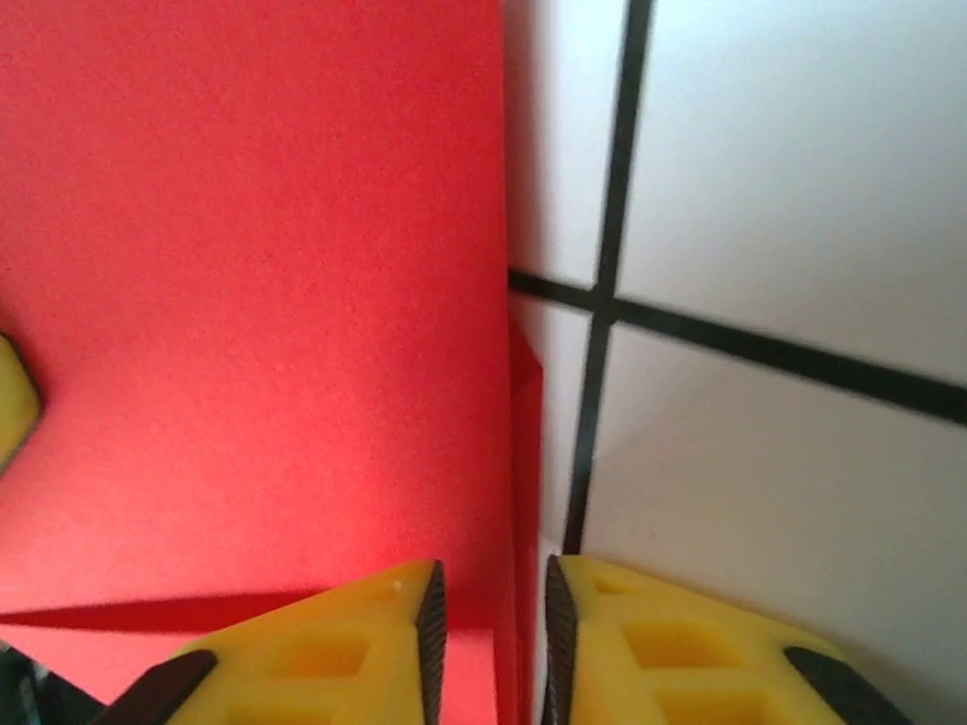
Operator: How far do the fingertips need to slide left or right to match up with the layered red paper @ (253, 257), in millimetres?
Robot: left: 38 mm
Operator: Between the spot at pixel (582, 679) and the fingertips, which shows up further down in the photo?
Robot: the spot at pixel (582, 679)
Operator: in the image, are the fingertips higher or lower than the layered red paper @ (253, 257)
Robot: lower
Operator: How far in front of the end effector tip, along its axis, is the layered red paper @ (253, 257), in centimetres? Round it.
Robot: about 2 cm
